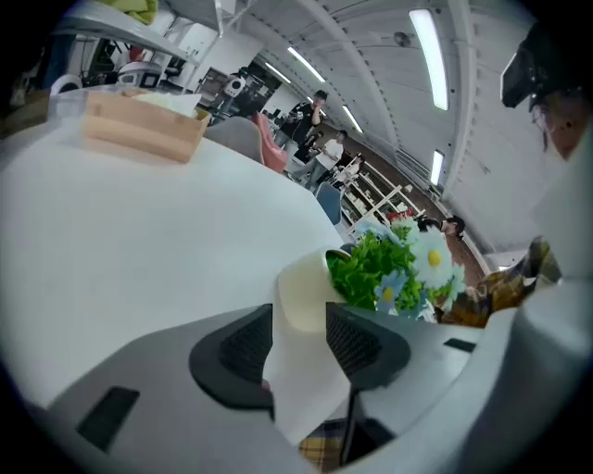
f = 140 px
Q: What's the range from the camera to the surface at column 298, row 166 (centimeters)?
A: 356 centimeters
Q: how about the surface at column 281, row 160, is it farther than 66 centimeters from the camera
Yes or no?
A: yes
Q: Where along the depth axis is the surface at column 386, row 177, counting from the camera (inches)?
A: 159 inches
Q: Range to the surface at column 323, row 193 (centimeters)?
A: 87 centimeters
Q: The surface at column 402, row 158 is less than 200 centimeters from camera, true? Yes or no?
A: no
